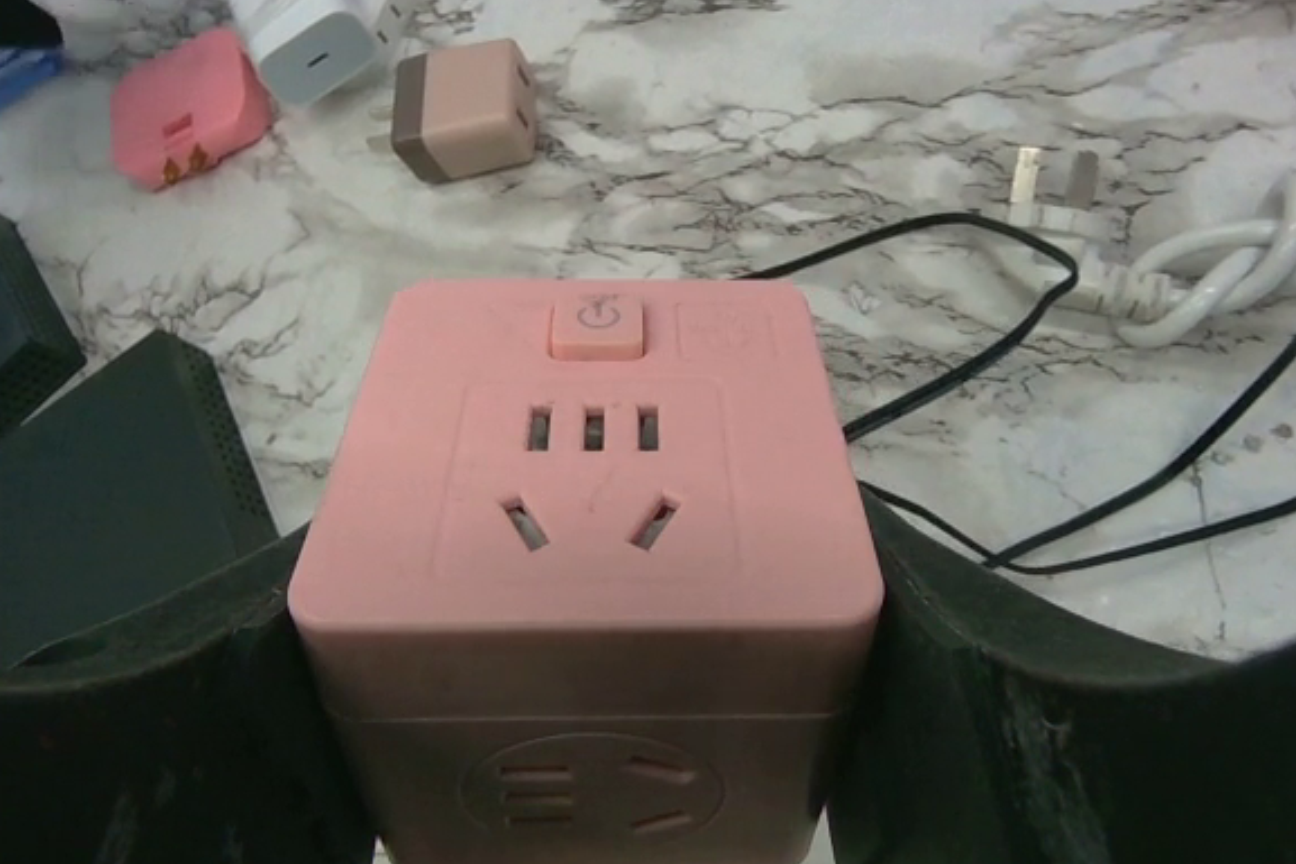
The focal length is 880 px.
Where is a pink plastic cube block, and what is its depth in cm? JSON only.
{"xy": [587, 589], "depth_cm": 8.6}
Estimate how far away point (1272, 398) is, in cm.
22.2
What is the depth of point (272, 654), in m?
0.083
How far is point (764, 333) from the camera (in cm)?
11.6
